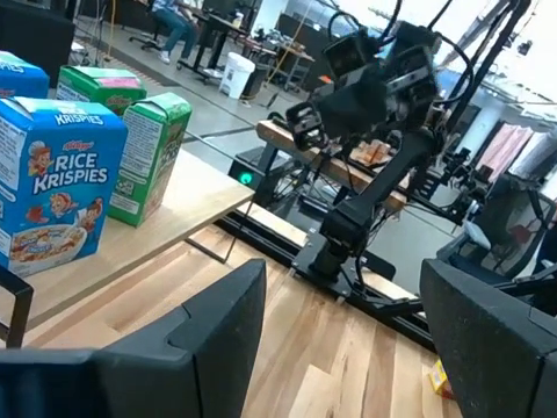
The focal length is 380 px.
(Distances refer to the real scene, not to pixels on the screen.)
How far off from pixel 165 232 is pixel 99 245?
7.5cm

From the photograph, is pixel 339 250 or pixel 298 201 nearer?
pixel 339 250

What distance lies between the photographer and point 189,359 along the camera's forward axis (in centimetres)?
5.7

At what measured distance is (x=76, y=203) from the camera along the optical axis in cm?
30.0

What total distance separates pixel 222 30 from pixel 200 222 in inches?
207.62

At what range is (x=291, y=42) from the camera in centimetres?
500.4

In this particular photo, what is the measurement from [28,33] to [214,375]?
3554 mm

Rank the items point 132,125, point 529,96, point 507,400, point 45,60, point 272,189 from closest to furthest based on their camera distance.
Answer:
point 507,400
point 132,125
point 272,189
point 45,60
point 529,96

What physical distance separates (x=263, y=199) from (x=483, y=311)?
227.6cm

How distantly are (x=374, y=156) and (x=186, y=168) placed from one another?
1449 mm

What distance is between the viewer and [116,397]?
0.128 feet

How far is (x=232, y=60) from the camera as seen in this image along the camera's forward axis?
5.131 m

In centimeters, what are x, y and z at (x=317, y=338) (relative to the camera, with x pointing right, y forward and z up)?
(6.4, 60.9, -21.2)

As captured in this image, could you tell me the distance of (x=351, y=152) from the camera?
1.825 m

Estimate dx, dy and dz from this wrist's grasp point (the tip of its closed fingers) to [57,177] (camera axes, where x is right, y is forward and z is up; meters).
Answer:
(-0.173, 0.166, 0.042)

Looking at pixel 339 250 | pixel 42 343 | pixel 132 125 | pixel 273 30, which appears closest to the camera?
pixel 132 125

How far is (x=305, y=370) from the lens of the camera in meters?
0.537

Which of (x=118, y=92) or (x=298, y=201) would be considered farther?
(x=298, y=201)

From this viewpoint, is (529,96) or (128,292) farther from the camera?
(529,96)

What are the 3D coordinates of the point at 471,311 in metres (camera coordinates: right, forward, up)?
(0.041, 0.075, -0.022)

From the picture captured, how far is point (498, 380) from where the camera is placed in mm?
66

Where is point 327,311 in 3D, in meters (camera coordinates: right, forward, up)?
(0.092, 0.686, -0.189)

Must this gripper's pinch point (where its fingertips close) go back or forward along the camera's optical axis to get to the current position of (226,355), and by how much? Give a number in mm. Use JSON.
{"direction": "back", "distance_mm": 37}

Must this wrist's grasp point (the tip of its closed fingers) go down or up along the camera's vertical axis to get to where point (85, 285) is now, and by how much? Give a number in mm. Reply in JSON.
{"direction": "down", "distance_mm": 41}

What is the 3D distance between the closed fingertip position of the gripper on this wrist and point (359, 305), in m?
0.663

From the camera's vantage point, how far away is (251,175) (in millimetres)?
2248
